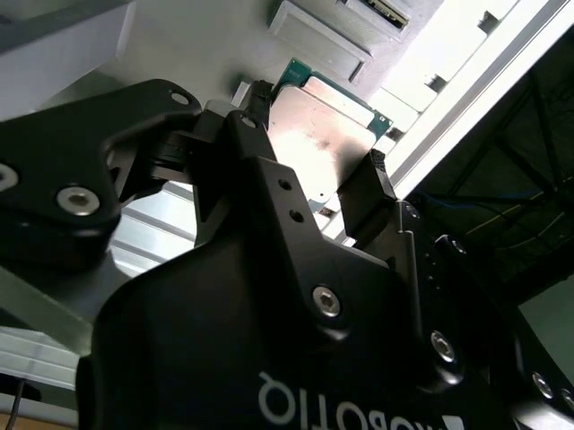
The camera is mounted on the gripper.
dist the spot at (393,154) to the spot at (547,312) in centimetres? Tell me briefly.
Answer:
Around 118 centimetres, point to point.
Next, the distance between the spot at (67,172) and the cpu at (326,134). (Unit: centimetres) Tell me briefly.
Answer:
roughly 10 centimetres
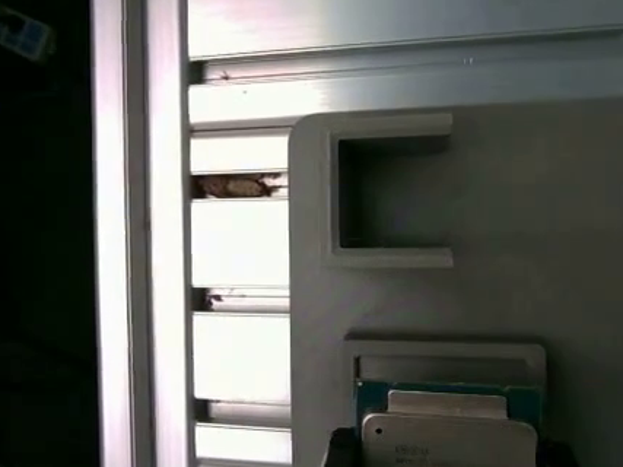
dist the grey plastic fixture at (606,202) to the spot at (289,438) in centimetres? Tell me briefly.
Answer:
Around 12 centimetres, point to point.
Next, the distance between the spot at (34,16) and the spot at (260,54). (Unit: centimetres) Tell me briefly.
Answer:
roughly 100 centimetres
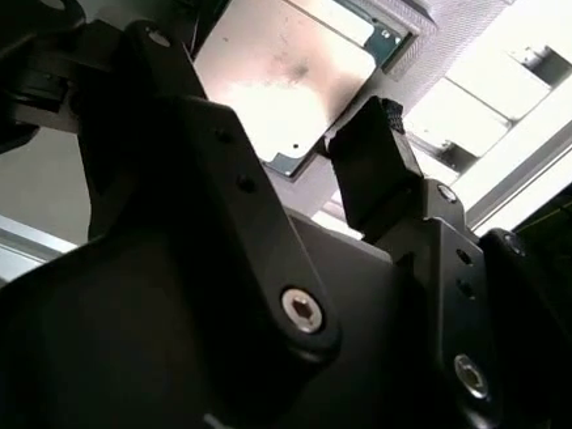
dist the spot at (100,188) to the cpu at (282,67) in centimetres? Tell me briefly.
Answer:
Around 6 centimetres, point to point.
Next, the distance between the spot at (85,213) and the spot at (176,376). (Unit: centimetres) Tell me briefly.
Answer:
roughly 14 centimetres
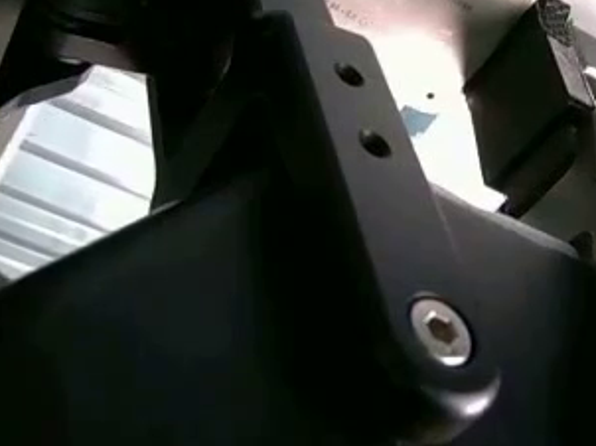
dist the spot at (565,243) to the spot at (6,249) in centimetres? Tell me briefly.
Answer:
Around 46 centimetres, point to point.
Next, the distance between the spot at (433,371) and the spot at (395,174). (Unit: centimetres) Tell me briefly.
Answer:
roughly 2 centimetres
